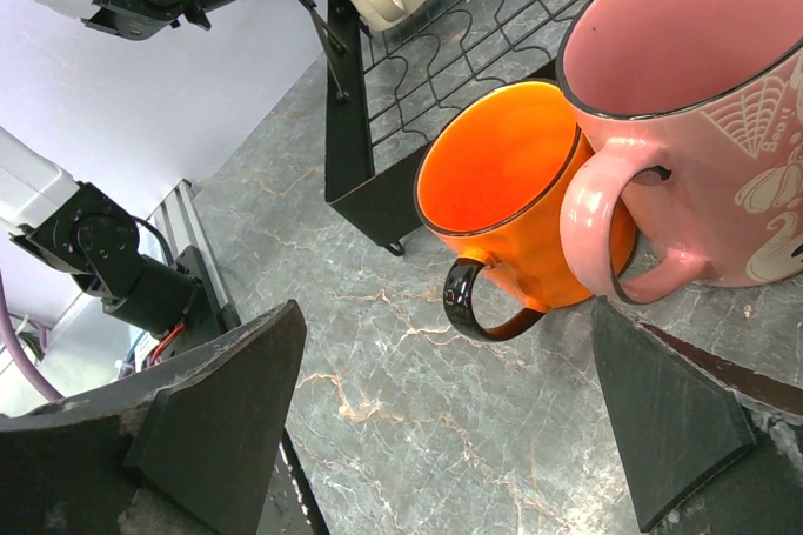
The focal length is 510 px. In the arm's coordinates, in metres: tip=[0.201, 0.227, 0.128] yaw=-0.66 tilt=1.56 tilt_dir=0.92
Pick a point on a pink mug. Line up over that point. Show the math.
Pink mug: at (720, 124)
Where the gripper would land: (591, 430)
Offset right in the picture: about 0.086 m
Offset up in the picture: about 0.039 m
Picture right, in the arm's axes = (cos(yaw), sin(yaw)) = (cos(-0.66), sin(-0.66)) = (0.790, -0.613)
Picture up, in the arm's axes = (-sin(yaw), cos(yaw)) = (0.613, 0.790)
Move = offset right * picture right + offset up * picture up = 0.086 * (0.790, -0.613) + 0.039 * (0.613, 0.790) = (0.092, -0.022) m
Target = tip + move = (0.201, 0.227) + (0.092, -0.022) = (0.293, 0.205) m
Distance to move = sqrt(0.092^2 + (-0.022)^2) = 0.095 m
Lined up before the move (within 0.02 m)? 0.095 >= 0.02, so no
